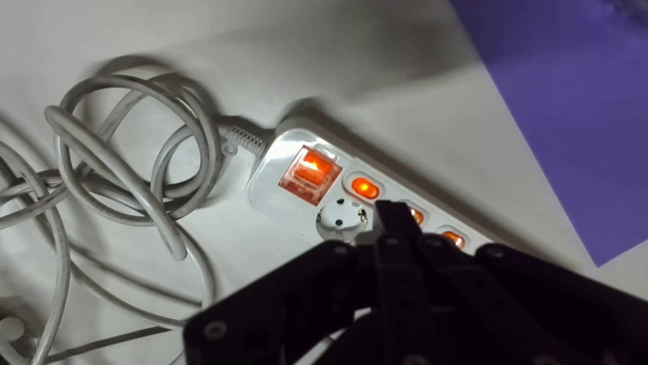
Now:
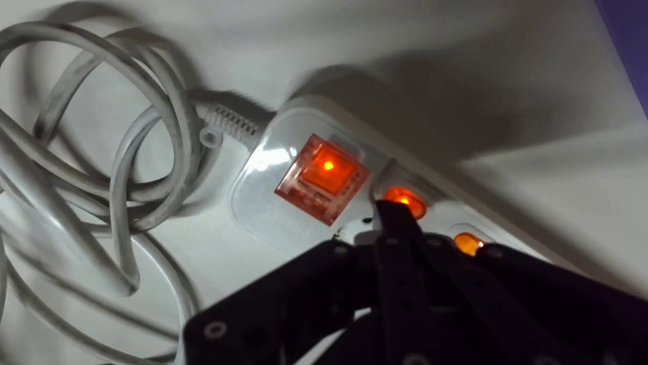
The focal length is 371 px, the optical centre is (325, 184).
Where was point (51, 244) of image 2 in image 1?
[96, 235]
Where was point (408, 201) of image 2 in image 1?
[367, 186]
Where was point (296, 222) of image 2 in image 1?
[293, 204]
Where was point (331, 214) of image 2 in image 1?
[317, 197]
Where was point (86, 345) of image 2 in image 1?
[129, 311]
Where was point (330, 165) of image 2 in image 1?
[314, 165]
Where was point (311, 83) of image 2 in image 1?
[296, 109]
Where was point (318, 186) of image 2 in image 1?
[307, 179]
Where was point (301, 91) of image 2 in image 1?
[290, 115]
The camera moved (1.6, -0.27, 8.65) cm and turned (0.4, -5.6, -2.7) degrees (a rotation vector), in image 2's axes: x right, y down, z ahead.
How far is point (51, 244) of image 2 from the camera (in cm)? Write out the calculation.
Match in image 1: (96, 235)
Lens distortion: small
With the camera's turn undone = (96, 235) rotated by (-0.4, 5.6, 2.7) degrees = (141, 225)
Parallax in x = 141 - 51 = 90 px
Pixels from centre = 141 - 325 = -184 px
Depth = (focal length × move right - pixels from centre × move ahead) / parallax = (371 × 1.6 - (-184) × 8.65) / 90 = (593.6 - (-1591.6)) / 90 = 2185.2 / 90 = 24.3 cm
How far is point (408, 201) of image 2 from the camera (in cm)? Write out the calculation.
Match in image 1: (367, 186)
Lens distortion: small
With the camera's turn undone = (367, 186) rotated by (-0.4, 5.6, 2.7) degrees = (404, 192)
Parallax in y = 192 - 201 = -9 px, too small to triangulate
Depth ≈ 17.2 cm
